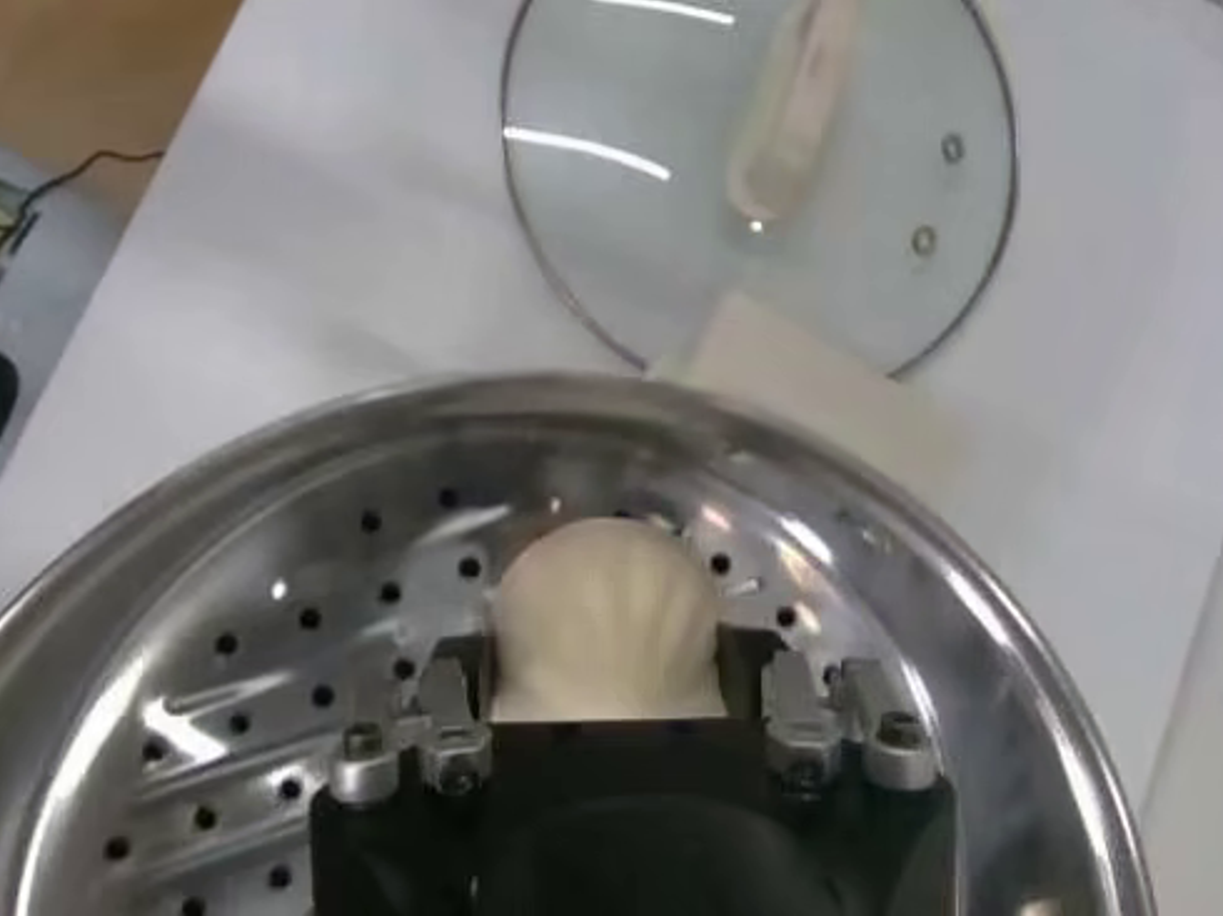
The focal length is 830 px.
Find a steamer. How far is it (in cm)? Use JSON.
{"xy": [160, 560], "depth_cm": 24.4}
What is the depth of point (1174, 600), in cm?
45.6
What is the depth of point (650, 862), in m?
0.128
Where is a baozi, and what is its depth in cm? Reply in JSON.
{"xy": [595, 622], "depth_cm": 22.6}
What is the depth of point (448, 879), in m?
0.130
